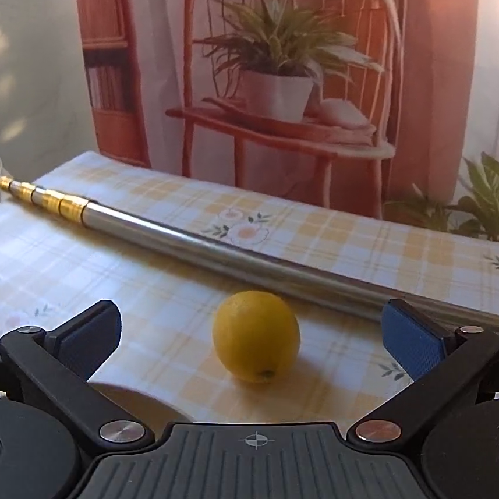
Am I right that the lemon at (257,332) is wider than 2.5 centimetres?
Yes.

